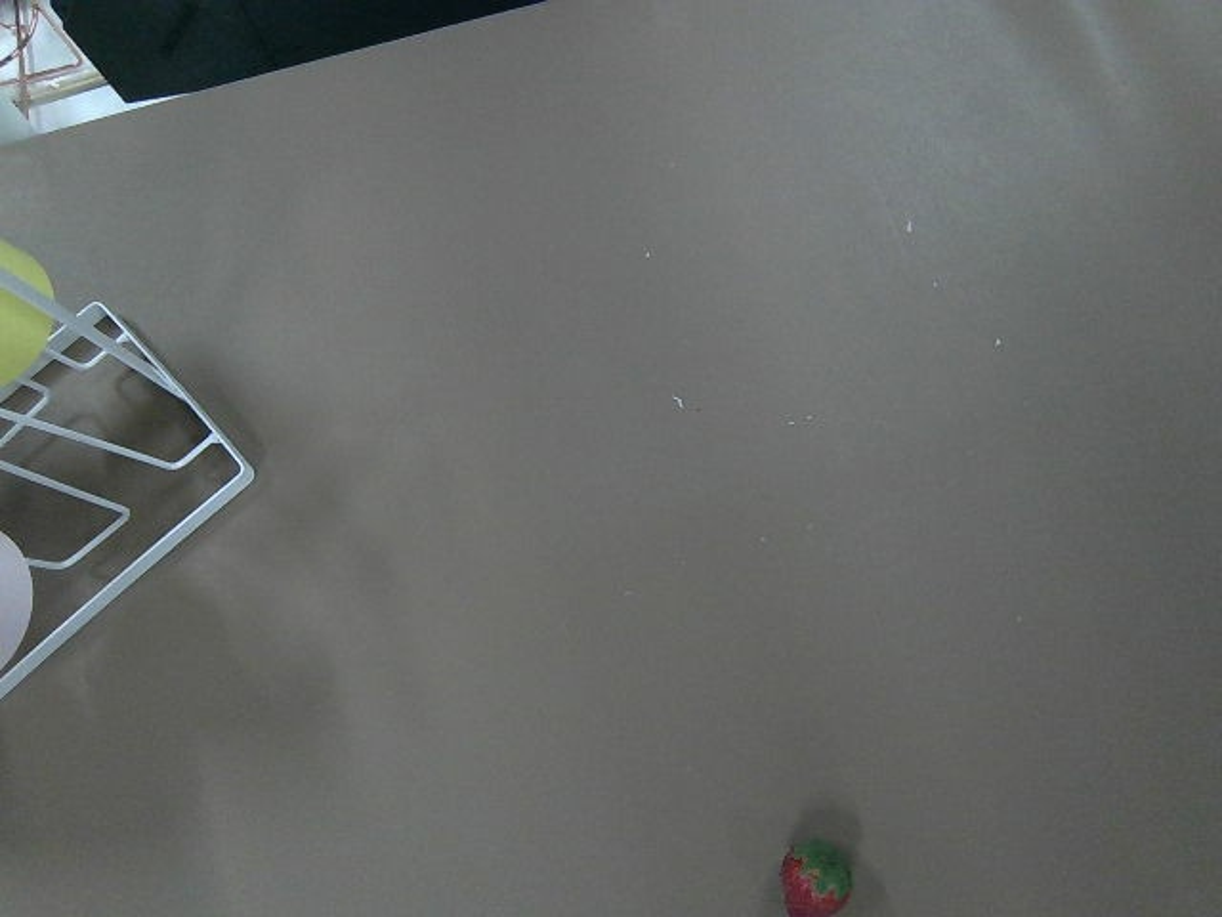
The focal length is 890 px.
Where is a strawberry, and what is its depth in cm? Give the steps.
Location: (816, 879)
Endpoints: (779, 872), (854, 872)
Apparent size = 854 − 779 = 75 px
True size ≈ 3.3 cm
Distance = focal length × true size / apparent size = 890 × 3.3 / 75 = 39.2 cm
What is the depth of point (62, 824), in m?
0.423
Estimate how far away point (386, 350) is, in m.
0.480
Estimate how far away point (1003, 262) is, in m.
0.489
